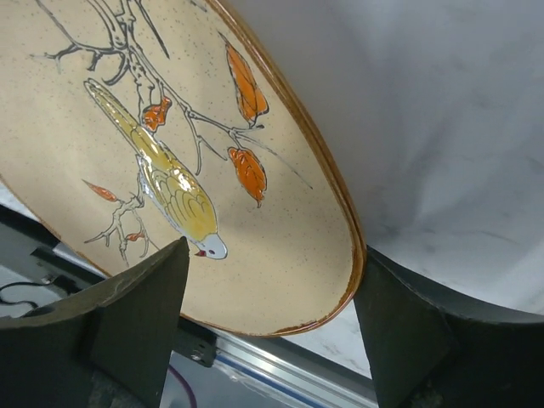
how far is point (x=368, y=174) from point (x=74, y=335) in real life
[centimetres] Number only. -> 10.2
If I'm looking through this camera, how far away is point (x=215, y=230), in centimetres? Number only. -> 16.2
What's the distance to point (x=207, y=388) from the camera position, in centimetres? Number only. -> 36.7
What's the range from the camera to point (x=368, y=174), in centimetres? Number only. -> 12.3
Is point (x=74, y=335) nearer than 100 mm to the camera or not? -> Yes
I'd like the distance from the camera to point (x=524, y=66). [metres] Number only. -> 0.084
